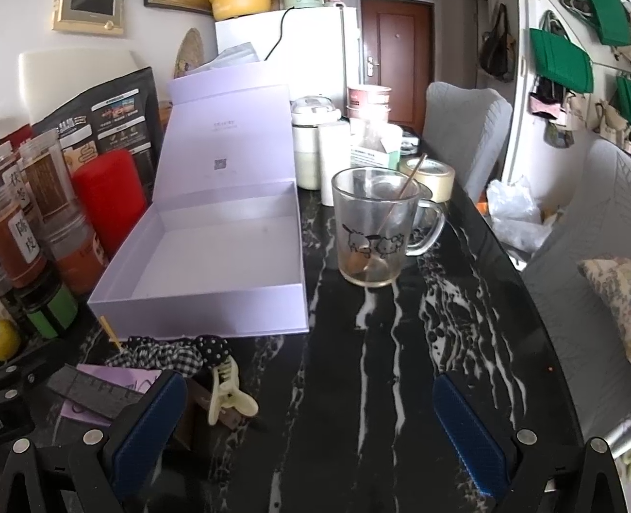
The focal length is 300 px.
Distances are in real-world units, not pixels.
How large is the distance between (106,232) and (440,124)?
0.851 m

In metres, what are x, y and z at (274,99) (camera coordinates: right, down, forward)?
(-0.069, -0.275, 0.467)

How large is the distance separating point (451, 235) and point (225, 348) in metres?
0.335

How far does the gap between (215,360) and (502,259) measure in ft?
1.212

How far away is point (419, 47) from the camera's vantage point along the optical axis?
289.6cm

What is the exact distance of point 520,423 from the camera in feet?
0.577

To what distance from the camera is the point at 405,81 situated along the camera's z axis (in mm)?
3204

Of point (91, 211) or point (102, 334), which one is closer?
point (102, 334)

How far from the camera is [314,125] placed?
0.448 m

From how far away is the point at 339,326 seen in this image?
27.7cm

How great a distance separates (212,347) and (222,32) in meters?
1.116

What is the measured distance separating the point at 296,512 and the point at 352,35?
1.187 metres

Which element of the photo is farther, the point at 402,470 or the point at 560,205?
the point at 560,205

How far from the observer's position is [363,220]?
261 millimetres

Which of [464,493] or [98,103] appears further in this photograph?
[98,103]

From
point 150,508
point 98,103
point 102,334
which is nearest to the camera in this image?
point 150,508

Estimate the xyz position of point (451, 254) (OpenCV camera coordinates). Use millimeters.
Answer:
(177, -6, 362)

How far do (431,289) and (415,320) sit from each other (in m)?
0.052

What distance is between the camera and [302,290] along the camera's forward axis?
0.804 feet

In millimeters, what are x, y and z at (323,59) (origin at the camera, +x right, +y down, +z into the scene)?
(31, -699, 894)

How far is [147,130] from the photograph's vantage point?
0.410 m

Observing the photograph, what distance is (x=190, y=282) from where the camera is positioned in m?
0.332

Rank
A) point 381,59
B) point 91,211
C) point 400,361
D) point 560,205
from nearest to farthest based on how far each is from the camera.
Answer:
point 400,361
point 91,211
point 560,205
point 381,59
